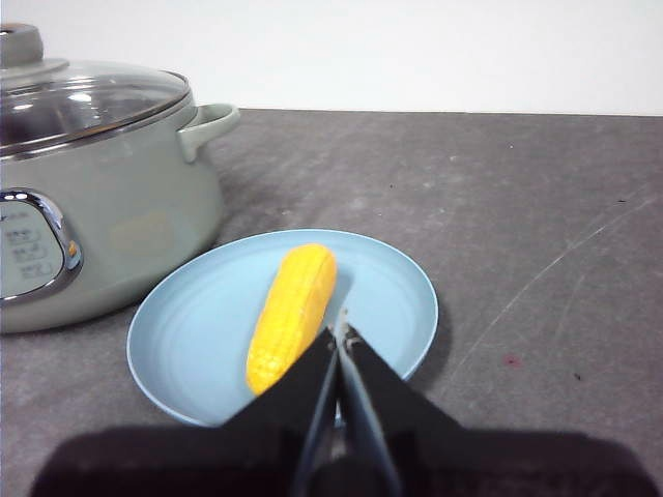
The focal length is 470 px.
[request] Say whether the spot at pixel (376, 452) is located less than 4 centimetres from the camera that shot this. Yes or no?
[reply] No.
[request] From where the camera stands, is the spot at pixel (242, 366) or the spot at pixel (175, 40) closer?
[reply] The spot at pixel (242, 366).
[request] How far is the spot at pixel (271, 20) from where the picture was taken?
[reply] 76.2 centimetres.
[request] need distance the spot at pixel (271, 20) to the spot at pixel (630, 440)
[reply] 74.8 centimetres.
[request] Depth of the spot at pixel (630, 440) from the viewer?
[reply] 24.0 centimetres.
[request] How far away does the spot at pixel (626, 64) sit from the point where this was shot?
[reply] 64.3 centimetres.
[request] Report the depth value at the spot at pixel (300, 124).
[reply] 75.1 centimetres.
